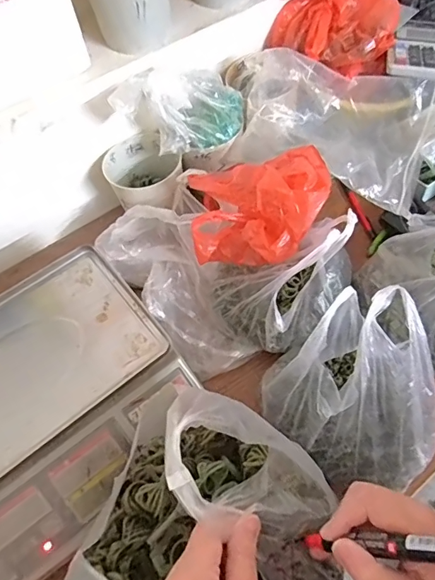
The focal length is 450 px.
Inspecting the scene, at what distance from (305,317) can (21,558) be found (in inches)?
14.87

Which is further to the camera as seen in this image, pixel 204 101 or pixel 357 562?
pixel 204 101

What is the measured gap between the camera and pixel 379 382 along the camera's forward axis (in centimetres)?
43.5

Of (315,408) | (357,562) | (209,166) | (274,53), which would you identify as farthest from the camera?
(209,166)

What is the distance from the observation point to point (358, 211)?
701mm

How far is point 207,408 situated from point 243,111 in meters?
0.456

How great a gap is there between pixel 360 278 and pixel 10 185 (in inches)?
19.60

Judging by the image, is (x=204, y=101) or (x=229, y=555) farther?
(x=204, y=101)

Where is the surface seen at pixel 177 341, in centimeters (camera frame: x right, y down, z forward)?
(-5.2, 6.8, 60.3)

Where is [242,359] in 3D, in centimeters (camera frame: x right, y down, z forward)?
(3.2, 8.9, 58.3)

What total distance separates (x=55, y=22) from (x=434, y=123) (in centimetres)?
52.0

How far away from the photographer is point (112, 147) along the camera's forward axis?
0.673 m

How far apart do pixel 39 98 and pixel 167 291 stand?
0.296 m

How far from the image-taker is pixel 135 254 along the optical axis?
0.632 metres

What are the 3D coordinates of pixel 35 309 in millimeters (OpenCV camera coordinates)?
(-217, 22, 545)

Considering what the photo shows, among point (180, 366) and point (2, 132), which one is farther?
point (2, 132)

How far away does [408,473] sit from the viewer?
0.474 metres

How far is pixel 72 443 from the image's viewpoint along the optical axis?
469mm

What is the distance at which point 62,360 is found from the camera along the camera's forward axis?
19.71 inches

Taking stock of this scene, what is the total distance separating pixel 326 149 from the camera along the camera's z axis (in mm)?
632

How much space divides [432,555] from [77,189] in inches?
24.97

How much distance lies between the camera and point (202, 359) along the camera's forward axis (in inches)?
23.37

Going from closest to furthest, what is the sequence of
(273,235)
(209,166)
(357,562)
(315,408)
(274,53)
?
(357,562) → (315,408) → (273,235) → (274,53) → (209,166)
